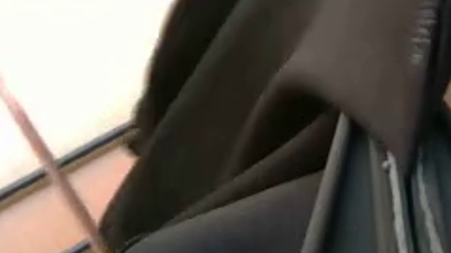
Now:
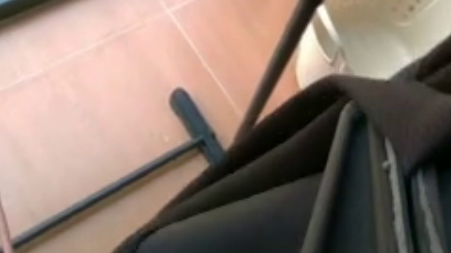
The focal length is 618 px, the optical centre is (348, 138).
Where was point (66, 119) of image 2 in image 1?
[48, 76]
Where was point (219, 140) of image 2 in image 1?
hidden
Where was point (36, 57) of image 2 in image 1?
[17, 12]
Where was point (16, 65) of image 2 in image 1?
out of view
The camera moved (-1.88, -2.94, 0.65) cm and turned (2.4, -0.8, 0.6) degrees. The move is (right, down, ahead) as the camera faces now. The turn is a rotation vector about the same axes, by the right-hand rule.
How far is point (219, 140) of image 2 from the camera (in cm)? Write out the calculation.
In image 1: hidden, so can't triangulate
Depth ≈ 132.3 cm
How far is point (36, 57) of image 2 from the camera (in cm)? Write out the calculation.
In image 1: (17, 12)
Lens distortion: small
Corrected for the turn = (17, 12) rotated by (-2.4, 0.8, -0.6) degrees = (29, 43)
Shift in y = 43 - 57 = -14 px
Pixels from centre = 43 - 138 = -95 px
Depth = (focal length * move down - pixels from centre * move ahead) / shift = (618 * (-2.94) - (-95) * 0.65) / (-14) = (-1816.92 - (-61.75)) / (-14) = -1755.17 / (-14) = 125.4 cm
